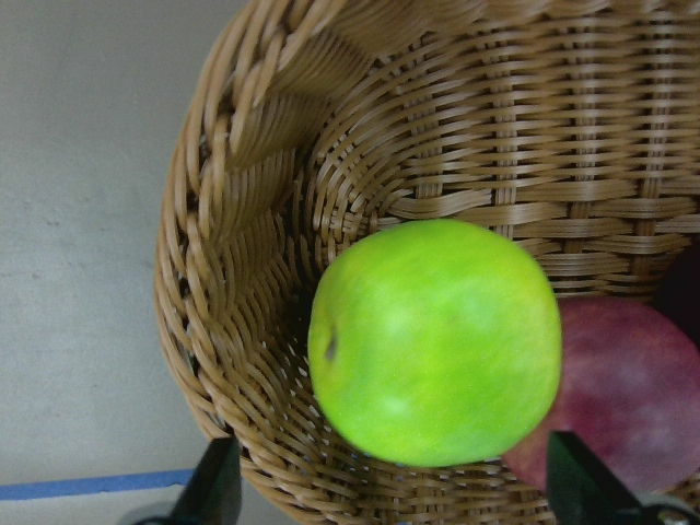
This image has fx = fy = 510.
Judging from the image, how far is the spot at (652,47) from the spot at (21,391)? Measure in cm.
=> Roughly 30.7 centimeters in a straight line.
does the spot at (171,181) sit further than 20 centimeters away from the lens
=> No.
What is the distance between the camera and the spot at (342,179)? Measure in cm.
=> I'd estimate 20.6 centimeters.
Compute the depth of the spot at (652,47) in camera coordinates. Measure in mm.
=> About 201 millimeters.
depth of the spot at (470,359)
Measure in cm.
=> I'd say 14.3 centimeters.
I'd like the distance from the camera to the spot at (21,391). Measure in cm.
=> About 23.0 centimeters.
